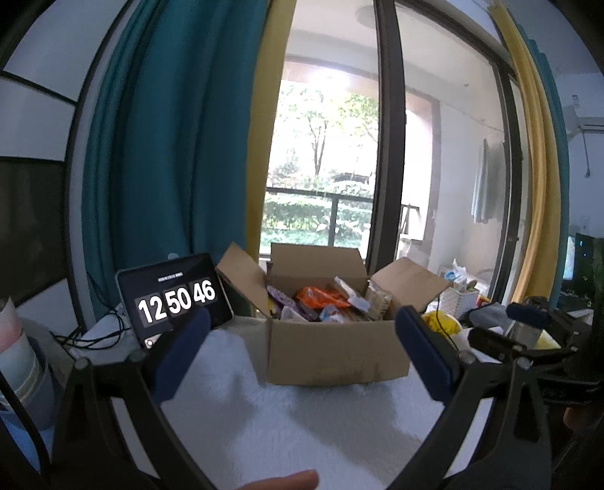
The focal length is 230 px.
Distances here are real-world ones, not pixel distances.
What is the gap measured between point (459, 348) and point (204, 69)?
859 mm

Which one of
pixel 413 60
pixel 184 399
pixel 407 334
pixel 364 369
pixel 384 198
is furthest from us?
pixel 413 60

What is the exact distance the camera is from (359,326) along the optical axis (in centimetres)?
34.9

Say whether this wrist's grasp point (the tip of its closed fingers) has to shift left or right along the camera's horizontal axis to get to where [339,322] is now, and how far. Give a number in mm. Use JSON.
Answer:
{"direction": "right", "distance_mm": 68}

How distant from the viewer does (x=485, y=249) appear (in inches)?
64.65

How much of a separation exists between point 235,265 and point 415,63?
2354 mm

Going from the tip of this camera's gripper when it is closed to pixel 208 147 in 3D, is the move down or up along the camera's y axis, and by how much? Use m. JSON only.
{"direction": "up", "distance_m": 0.238}

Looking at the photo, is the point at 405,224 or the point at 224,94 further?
the point at 405,224

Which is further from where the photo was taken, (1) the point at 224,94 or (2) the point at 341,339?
(1) the point at 224,94

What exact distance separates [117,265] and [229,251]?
33.1cm

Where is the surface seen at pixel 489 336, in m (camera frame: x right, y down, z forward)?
(0.138, 0.067, 0.118)

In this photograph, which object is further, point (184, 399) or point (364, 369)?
point (364, 369)

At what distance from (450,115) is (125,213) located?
245.1 cm

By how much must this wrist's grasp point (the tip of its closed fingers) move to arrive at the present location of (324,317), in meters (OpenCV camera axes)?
(0.043, 0.099, 0.279)

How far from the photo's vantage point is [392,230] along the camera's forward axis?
0.661 meters

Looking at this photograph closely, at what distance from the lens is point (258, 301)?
1.176 ft

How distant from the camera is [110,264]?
42.7cm

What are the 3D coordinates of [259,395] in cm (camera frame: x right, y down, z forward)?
(-6.7, 24.8, 31.9)

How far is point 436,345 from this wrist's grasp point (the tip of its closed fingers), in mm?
78

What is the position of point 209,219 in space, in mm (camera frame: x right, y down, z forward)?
(-203, -55, 487)

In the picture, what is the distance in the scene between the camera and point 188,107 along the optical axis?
398 mm

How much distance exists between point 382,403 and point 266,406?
0.194m

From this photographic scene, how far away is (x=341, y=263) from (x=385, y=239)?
0.166 meters

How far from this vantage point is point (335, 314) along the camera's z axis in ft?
1.341

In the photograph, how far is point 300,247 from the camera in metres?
0.638

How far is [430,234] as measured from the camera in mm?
2051

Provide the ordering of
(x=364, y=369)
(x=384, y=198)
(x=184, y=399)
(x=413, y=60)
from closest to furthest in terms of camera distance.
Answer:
(x=184, y=399) < (x=364, y=369) < (x=384, y=198) < (x=413, y=60)
